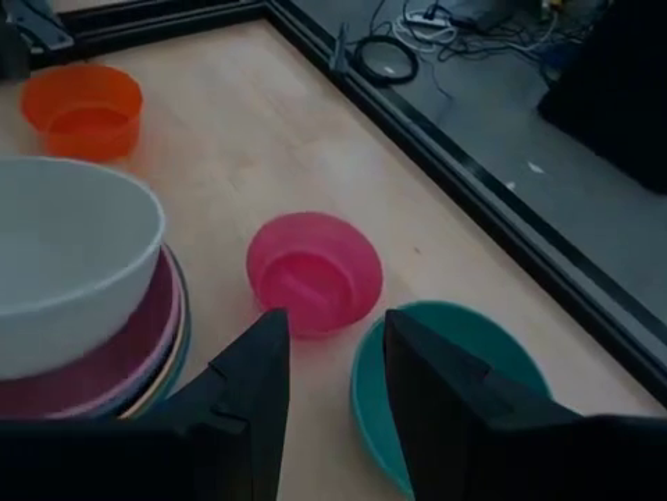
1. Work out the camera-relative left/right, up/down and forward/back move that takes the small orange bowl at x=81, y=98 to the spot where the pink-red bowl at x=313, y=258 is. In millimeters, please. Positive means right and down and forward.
+259, +180, -64
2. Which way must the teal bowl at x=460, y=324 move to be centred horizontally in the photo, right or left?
left
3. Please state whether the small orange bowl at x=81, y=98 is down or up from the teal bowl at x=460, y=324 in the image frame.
up
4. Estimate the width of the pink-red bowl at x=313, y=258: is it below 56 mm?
No.
